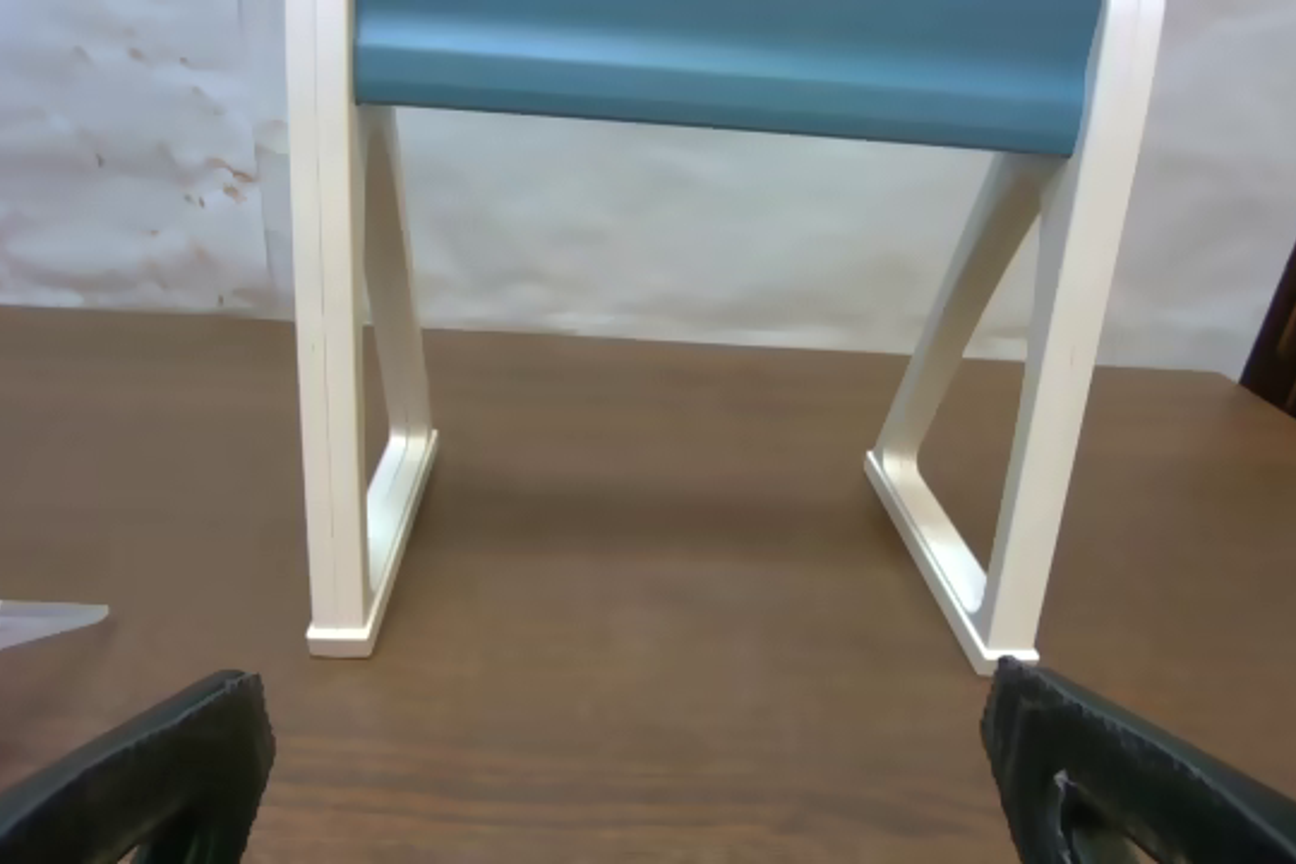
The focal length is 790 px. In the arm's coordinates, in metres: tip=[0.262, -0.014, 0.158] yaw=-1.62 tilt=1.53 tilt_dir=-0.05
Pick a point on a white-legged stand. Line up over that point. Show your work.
White-legged stand: at (706, 68)
Where the gripper would land: below the picture
Offset right in the picture ≈ 0.018 m
Offset up in the picture ≈ 0.234 m
Picture right, in the arm's axes = (cos(yaw), sin(yaw)) = (cos(-1.62), sin(-1.62)) = (-0.049, -0.999)
Picture up, in the arm's axes = (-sin(yaw), cos(yaw)) = (0.999, -0.049)
Move = offset right × picture right + offset up × picture up = 0.018 × (-0.049, -0.999) + 0.234 × (0.999, -0.049) = (0.233, -0.029) m
Target = tip + move = (0.262, -0.014) + (0.233, -0.029) = (0.495, -0.043) m
Length of the move = √(0.233² + (-0.029)²) = 0.235 m
Already lined up (within 0.02 m)? 0.235 ≥ 0.02, so no
